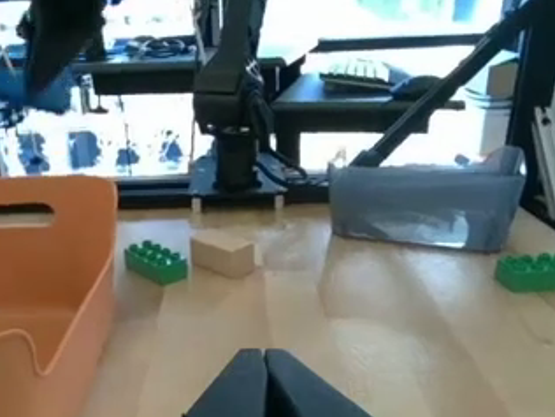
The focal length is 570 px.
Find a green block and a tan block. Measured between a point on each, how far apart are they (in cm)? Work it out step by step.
Green block: at (543, 273), depth ~ 51.3 cm
Tan block: at (223, 252), depth ~ 56.4 cm
Offset in the image plane ~ 29.0 cm
Depth offset = 56.4 - 51.3 = 5.1 cm
Straight-line distance = sqrt(offset in the image plane**2 + depth offset**2) = sqrt(29.0**2 + 5.1**2) = 29.4 cm
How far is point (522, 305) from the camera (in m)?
0.493
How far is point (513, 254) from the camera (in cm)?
59.8
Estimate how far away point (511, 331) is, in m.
0.455
